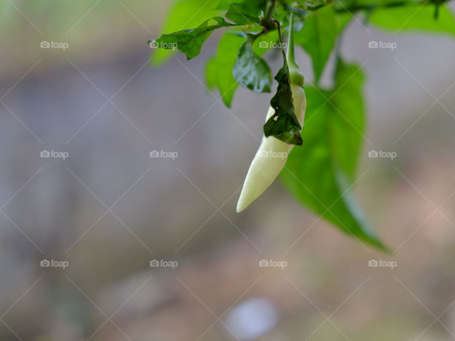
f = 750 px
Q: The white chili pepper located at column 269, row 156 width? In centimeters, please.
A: 0.8 cm
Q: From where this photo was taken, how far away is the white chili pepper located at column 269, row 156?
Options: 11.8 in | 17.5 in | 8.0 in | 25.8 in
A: 8.0 in
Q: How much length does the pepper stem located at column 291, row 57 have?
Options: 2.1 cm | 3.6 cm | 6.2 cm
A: 2.1 cm
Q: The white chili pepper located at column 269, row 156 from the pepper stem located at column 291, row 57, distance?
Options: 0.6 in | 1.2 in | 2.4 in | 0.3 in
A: 1.2 in
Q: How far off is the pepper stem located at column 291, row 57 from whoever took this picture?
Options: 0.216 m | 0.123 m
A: 0.216 m
